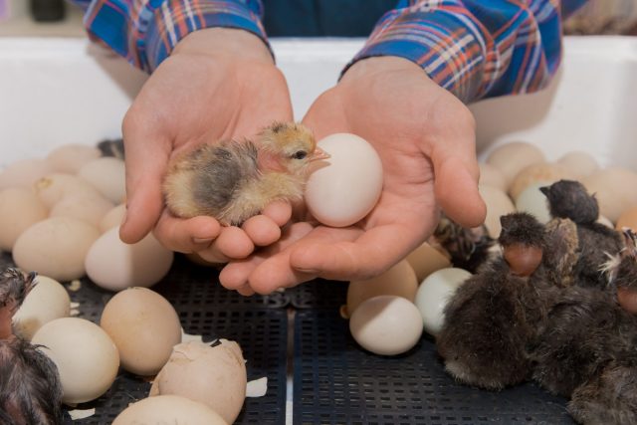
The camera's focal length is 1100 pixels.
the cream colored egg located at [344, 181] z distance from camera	61.3 centimetres.
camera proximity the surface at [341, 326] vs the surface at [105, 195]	The surface at [341, 326].
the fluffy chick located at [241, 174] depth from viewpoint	61.9 centimetres.
